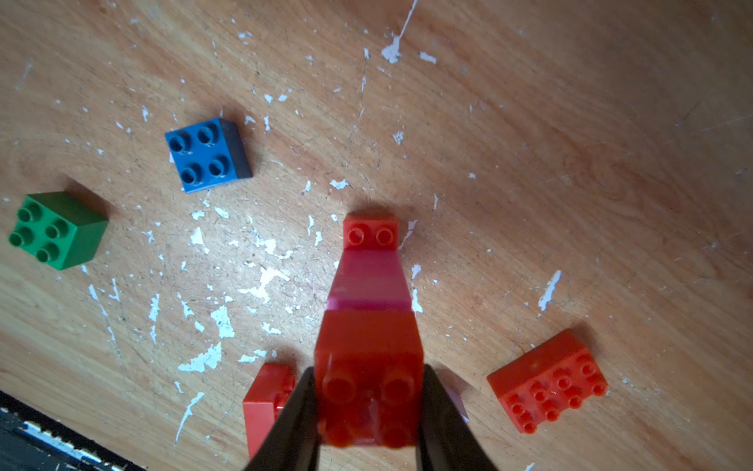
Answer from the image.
Q: Tracing a straight line with your finger from the blue square brick at 206,153 toward the red studded plastic brick at 369,358, do you move right or left?
[1] left
[2] right
A: 2
Q: Which way in the image would the red studded plastic brick at 369,358 need to slide to cover the blue square brick at 206,153, right or left?
[1] right
[2] left
A: 2
Q: Treating the image as a 2D array with row 0 at the bottom, is the red studded plastic brick at 369,358 in a lower-numbered row than the blue square brick at 206,153?
[1] no
[2] yes
A: 2
